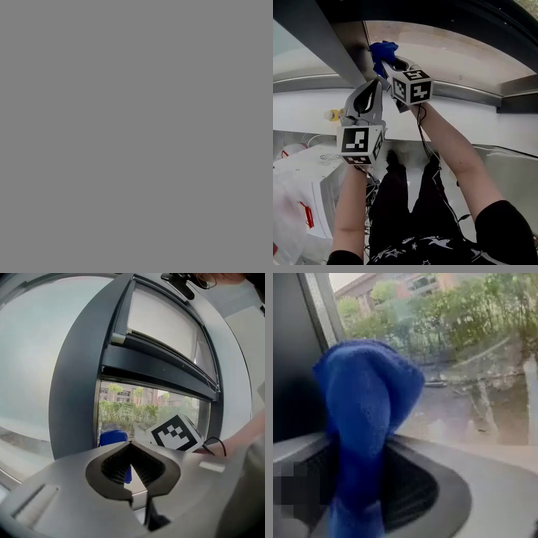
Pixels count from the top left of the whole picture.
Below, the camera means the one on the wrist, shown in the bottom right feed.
The spot at pixel <368, 445> is how far from the camera? Round it. Answer: 9 centimetres
The spot at pixel <275, 338> is how far from the camera? Round it. Answer: 11 centimetres
The spot at pixel <339, 442> is how far from the camera? Round it. Answer: 10 centimetres
